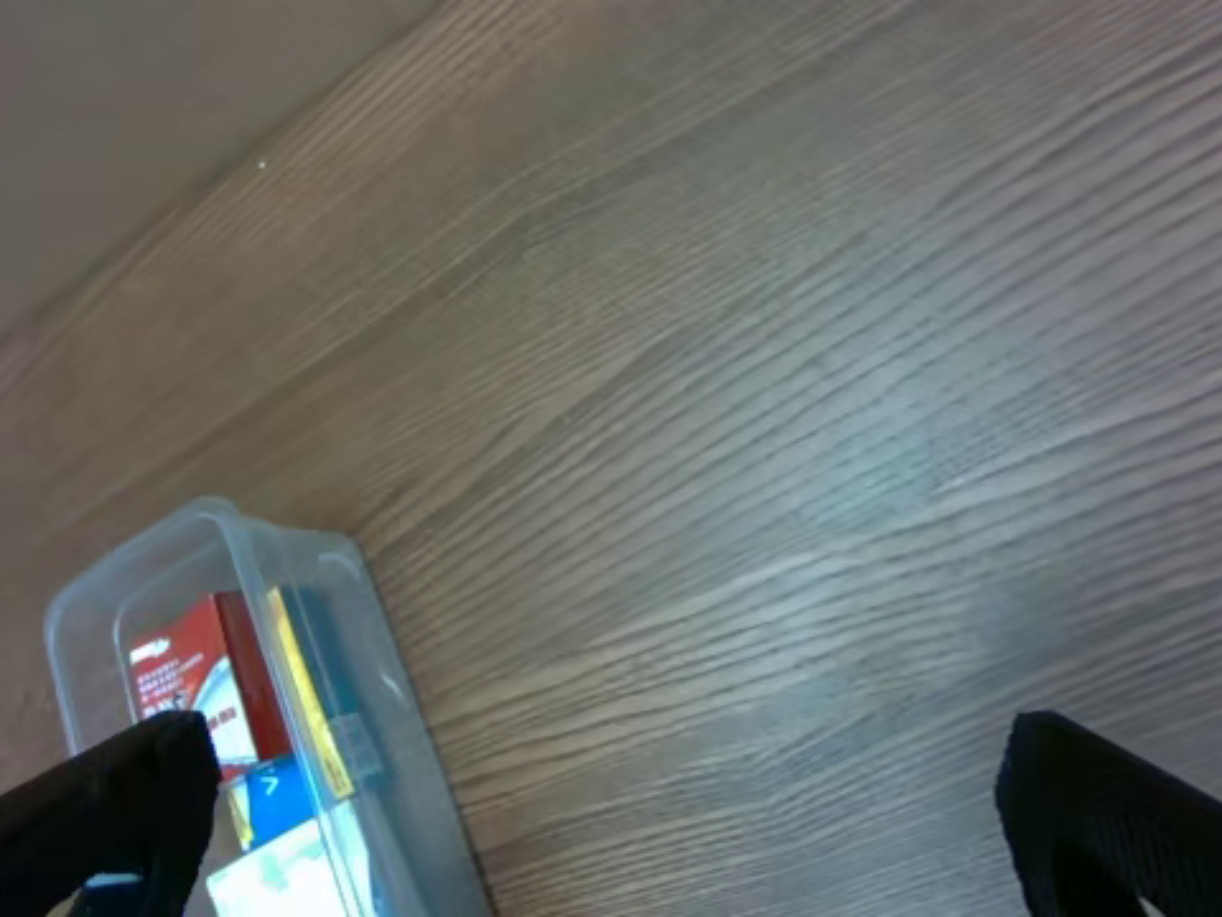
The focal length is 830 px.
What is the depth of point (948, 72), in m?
0.368
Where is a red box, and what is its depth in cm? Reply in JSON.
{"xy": [199, 671], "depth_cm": 40.9}
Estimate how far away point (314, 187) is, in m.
0.509
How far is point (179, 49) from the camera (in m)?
0.493
